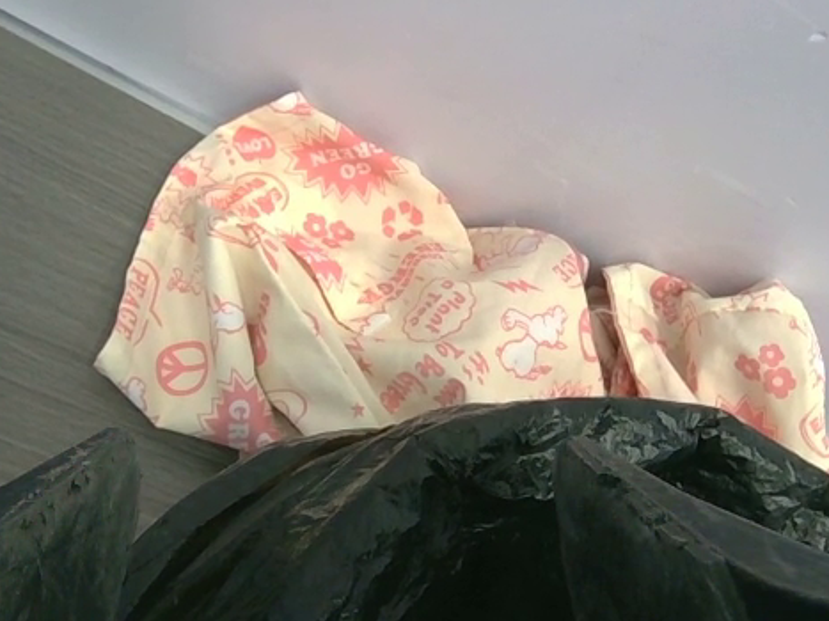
Give the depth of the printed cloth seen at x=725, y=353 relative to the camera. (in centimeters) Round it. Don't use digits. forty-three centimetres
Advance the TCP 29 centimetres along its approach direction: would it remain short of the cream-and-red patterned wrapper seen at x=322, y=309? Yes or no? no
How far does the printed cloth seen at x=725, y=353 sit to either side of the jaws in centimeters? Round it. Don't use digits. right twenty-one centimetres
